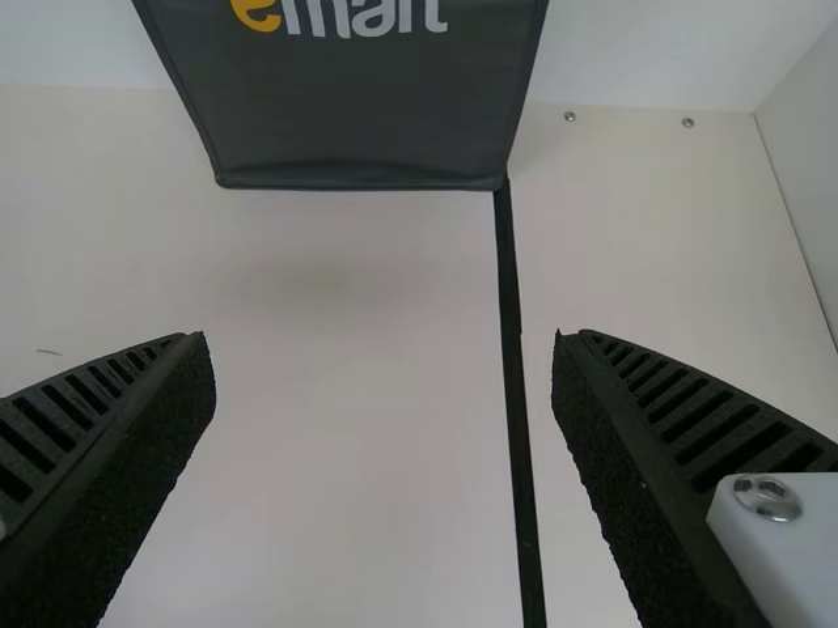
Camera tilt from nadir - 25°
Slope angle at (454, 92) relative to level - 88°
